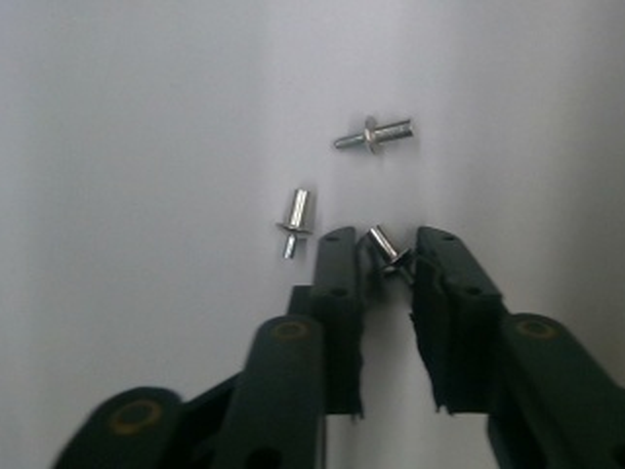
distance from camera to the spot at pixel 463,133	10.1 cm
the spot at pixel 188,294 depth estimate	11.5 cm
the spot at pixel 329,176 camera depth	10.6 cm
the spot at pixel 354,255 depth	8.2 cm
depth to the spot at pixel 383,96	10.1 cm
the spot at pixel 174,51 distance to camera	10.4 cm
the spot at pixel 317,94 distance to camera	10.3 cm
